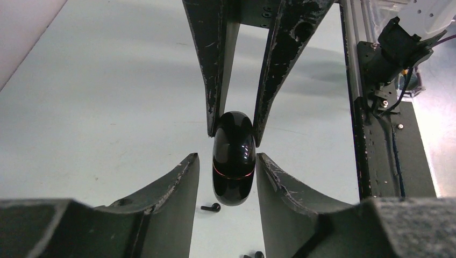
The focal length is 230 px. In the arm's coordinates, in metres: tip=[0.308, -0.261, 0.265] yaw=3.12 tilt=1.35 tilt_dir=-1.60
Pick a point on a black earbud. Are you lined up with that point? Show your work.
Black earbud: at (214, 209)
Spot straight below the gripper: (227, 158)
Gap right in the picture ≈ -0.012 m
Gap up in the picture ≈ 0.005 m (measured parallel to the ground, though from here the point appears below the landing spot)
Picture right, in the arm's axes = (cos(yaw), sin(yaw)) = (cos(3.12), sin(3.12)) = (-1.000, 0.022)
Picture up, in the arm's axes = (-sin(yaw), cos(yaw)) = (-0.022, -1.000)
Move = gap right · picture right + gap up · picture up = -0.012 · (-1.000, 0.022) + 0.005 · (-0.022, -1.000) = (0.012, -0.005) m
New position = tip + move = (0.308, -0.261) + (0.012, -0.005) = (0.320, -0.266) m
Distance to move = √(0.012² + (-0.005)²) = 0.013 m
Lined up (within 0.02 m)? 0.013 < 0.02, so yes
